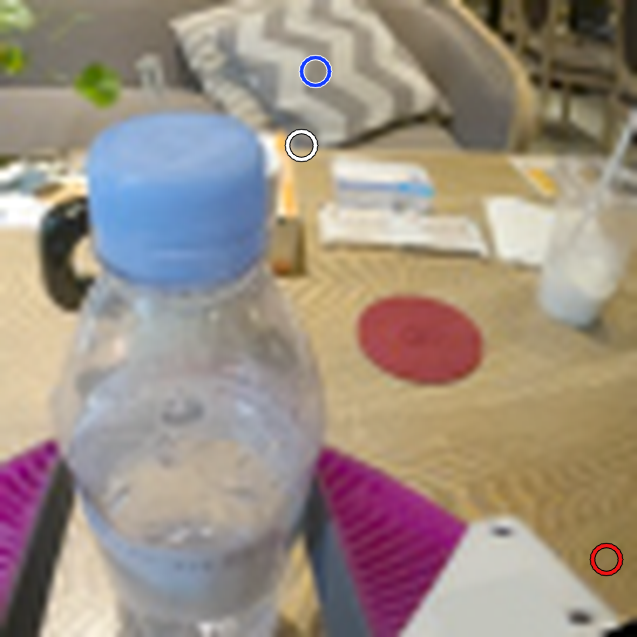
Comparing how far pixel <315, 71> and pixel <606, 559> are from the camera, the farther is pixel <315, 71>.
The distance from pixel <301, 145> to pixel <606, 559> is 1.064 metres.
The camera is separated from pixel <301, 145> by 1.196 metres.
